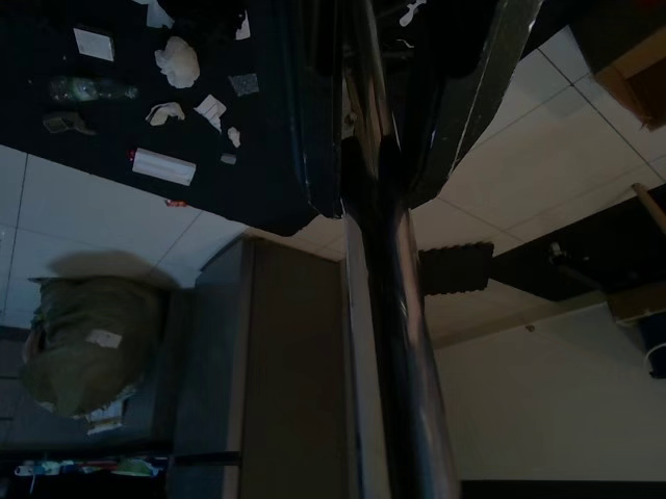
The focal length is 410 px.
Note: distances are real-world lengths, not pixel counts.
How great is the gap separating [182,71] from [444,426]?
100.4 centimetres

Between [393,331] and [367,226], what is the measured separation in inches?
0.90

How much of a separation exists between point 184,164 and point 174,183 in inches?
4.69

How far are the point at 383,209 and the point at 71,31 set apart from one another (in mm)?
1094

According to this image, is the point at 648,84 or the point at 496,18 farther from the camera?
the point at 648,84

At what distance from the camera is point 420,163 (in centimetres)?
8.4

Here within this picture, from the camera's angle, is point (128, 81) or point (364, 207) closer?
point (364, 207)

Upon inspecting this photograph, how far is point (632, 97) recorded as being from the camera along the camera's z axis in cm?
100.8

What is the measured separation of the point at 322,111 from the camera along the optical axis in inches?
2.68

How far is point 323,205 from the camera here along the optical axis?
95 millimetres

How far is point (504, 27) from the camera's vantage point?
6.1 centimetres

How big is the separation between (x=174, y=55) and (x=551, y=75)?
2.981 ft

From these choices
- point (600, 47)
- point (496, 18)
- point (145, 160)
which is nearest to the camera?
point (496, 18)

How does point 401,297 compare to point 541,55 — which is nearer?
point 401,297

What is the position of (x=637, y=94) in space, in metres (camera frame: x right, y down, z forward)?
(0.754, -0.396, 1.031)

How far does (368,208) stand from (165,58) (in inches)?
38.57

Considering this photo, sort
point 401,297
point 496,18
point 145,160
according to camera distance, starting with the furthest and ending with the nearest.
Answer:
1. point 145,160
2. point 401,297
3. point 496,18

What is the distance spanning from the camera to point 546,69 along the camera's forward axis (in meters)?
1.033

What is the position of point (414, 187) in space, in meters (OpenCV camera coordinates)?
(0.017, -0.014, 0.091)

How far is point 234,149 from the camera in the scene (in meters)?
1.224

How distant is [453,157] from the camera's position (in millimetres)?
82

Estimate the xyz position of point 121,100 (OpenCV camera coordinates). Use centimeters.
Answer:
(-54.1, -38.8, 104.7)

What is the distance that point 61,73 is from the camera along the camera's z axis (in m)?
0.972
